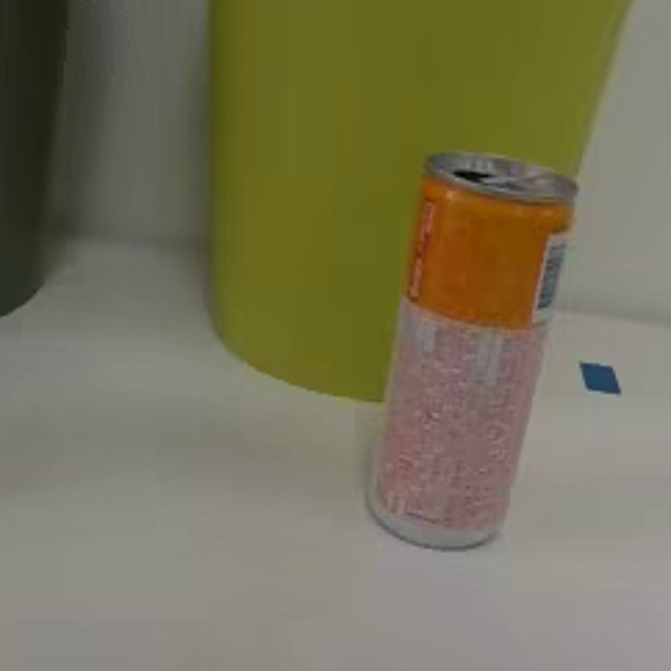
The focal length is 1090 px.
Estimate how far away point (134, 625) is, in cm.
33.0
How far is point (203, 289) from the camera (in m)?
0.591
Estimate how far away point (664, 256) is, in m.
0.661
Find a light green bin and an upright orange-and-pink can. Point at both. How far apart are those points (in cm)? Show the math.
Light green bin: pixel (397, 81), depth: about 43.0 cm
Upright orange-and-pink can: pixel (469, 356), depth: about 36.2 cm
Offset in the image plane: about 11.8 cm
Depth offset = 43.0 - 36.2 = 6.8 cm
Straight-line distance = sqrt(offset in the image plane^2 + depth offset^2) = sqrt(11.8^2 + 6.8^2) = 13.6 cm
